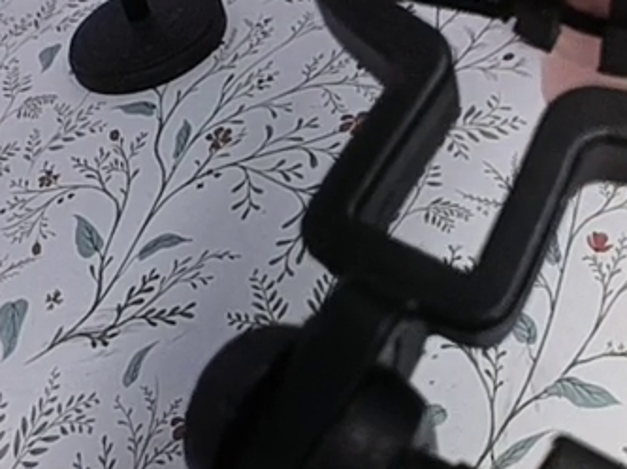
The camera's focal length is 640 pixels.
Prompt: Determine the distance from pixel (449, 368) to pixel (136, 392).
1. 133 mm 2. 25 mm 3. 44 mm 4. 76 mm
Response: 1

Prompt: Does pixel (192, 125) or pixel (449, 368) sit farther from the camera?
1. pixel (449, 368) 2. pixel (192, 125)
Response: 2

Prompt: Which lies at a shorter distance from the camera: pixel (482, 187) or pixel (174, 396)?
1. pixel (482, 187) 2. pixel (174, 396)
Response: 2

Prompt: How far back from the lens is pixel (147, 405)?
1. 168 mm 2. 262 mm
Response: 2

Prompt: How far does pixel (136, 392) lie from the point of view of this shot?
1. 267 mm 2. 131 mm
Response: 1

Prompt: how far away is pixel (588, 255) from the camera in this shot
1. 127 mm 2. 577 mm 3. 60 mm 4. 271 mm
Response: 4

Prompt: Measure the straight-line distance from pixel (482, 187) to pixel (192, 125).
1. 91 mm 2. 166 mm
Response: 2

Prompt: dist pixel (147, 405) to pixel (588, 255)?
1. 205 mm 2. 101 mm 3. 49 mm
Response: 1

